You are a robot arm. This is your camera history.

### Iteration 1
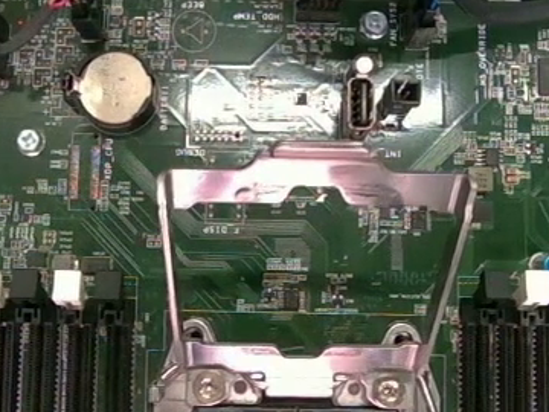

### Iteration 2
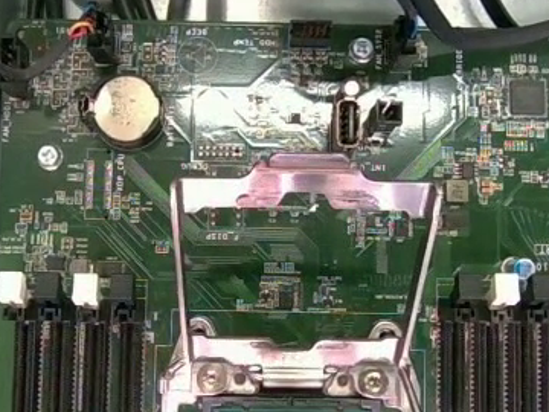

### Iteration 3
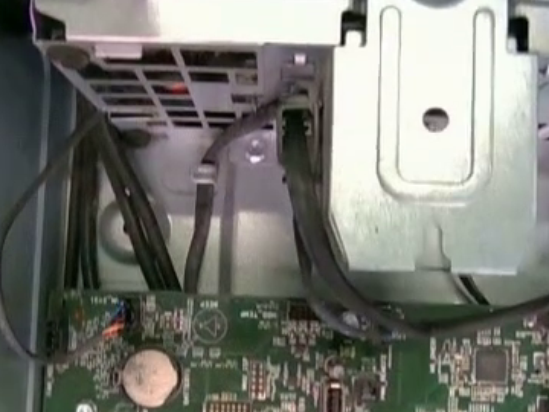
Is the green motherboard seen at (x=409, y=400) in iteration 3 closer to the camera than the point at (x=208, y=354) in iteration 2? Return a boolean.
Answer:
False
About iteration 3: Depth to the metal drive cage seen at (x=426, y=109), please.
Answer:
14.4 cm.
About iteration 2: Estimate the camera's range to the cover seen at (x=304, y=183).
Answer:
13.9 cm.
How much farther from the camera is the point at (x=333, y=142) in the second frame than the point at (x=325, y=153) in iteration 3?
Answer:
2.7 cm.
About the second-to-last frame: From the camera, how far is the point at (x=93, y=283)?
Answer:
16.0 cm.
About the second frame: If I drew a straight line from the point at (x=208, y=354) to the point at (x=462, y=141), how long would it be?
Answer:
10.1 cm.
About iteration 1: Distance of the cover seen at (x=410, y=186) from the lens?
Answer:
16.6 cm.
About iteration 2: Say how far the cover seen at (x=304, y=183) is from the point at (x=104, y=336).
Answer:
7.8 cm.
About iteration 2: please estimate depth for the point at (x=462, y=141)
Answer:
19.0 cm.
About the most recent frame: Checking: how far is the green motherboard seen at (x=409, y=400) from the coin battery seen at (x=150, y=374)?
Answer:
9.4 cm.
